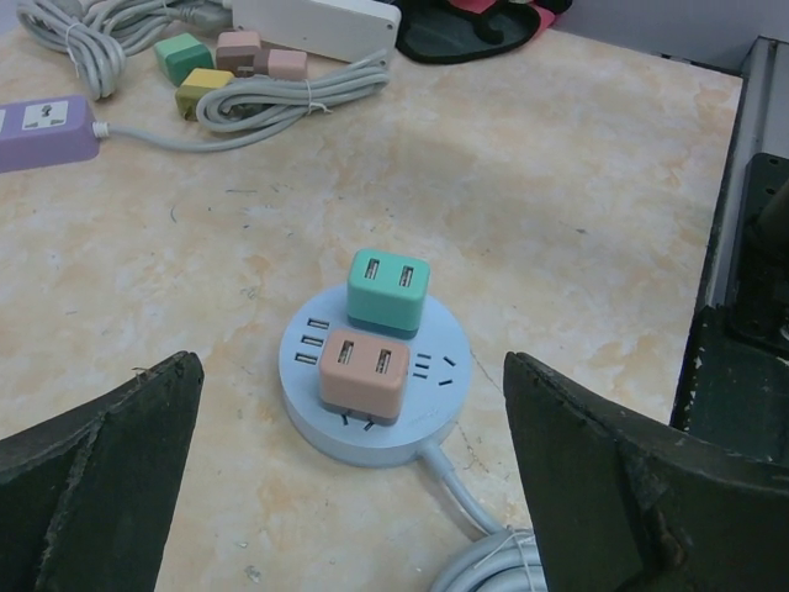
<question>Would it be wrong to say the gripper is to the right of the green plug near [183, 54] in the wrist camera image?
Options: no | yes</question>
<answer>no</answer>
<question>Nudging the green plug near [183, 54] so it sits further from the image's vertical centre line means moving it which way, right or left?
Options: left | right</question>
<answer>left</answer>
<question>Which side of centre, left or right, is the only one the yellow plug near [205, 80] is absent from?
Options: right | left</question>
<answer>right</answer>
